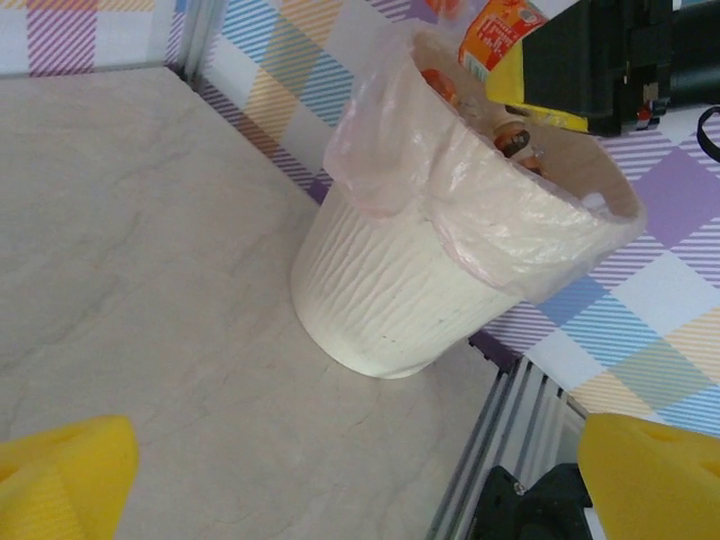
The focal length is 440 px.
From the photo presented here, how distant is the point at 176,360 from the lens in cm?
41.6

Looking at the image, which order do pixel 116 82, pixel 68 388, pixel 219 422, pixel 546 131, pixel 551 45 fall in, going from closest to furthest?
pixel 551 45, pixel 68 388, pixel 219 422, pixel 546 131, pixel 116 82

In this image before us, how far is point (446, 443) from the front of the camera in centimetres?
50.6

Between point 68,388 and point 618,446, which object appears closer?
point 618,446

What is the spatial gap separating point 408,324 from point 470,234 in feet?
0.413

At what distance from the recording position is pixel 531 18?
0.294 m

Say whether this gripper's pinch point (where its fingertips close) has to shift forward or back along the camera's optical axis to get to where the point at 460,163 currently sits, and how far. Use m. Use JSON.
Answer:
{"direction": "forward", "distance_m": 0.217}

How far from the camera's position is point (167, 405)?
1.268 ft

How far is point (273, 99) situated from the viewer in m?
0.720

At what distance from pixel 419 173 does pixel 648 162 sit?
332mm

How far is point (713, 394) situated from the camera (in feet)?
1.855

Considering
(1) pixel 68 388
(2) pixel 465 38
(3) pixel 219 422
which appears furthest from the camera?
(3) pixel 219 422

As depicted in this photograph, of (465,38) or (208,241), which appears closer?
(465,38)

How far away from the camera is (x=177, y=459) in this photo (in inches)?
14.31

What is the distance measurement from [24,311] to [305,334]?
267 millimetres

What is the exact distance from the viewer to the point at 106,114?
57.8 cm

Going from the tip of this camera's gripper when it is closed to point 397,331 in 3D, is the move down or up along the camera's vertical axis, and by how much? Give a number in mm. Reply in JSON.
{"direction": "down", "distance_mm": 24}

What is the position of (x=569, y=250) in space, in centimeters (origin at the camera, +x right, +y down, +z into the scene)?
(16.2, -1.6, 32.9)

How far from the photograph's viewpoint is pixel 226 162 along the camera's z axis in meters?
0.632

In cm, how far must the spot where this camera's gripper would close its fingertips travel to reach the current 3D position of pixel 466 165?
25.4

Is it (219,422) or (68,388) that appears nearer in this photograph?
(68,388)

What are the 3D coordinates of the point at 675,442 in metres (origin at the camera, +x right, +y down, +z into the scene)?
(0.056, 0.030, 0.075)

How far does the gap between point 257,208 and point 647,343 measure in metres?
0.553

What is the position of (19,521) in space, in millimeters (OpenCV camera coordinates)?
(-47, 36, 62)

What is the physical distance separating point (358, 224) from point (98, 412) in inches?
10.55

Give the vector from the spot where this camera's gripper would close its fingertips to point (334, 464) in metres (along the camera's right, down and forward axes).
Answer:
(-0.019, 0.151, 0.333)

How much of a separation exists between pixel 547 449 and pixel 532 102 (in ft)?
1.588
